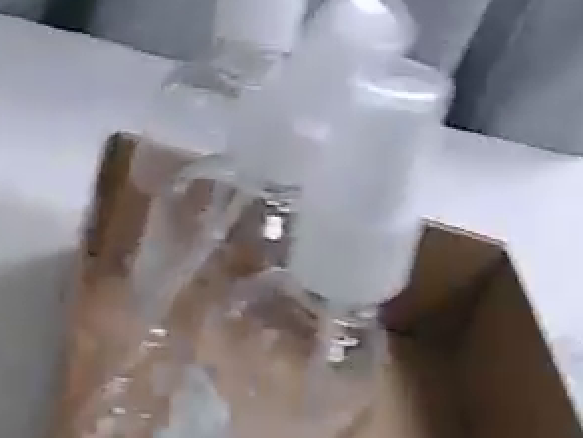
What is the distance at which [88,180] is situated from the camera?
442 mm

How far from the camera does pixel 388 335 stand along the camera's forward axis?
0.41 metres

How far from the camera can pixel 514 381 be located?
0.36 metres

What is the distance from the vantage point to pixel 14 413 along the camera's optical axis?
31.7 centimetres

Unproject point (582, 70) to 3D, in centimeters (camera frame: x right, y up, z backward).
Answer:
(19.2, 9.7, -62.8)

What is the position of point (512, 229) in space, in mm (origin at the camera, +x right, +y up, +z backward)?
(131, -7, -548)

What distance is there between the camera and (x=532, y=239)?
548 millimetres

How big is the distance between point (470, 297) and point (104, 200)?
0.17 meters

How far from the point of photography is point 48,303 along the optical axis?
36.7 cm

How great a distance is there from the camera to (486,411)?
0.37m

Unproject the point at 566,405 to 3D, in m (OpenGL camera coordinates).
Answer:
(0.099, -0.068, -0.330)

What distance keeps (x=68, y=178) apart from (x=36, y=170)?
0.052 ft

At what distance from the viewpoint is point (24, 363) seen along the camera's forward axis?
0.34 meters

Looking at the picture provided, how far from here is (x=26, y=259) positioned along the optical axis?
15.03 inches
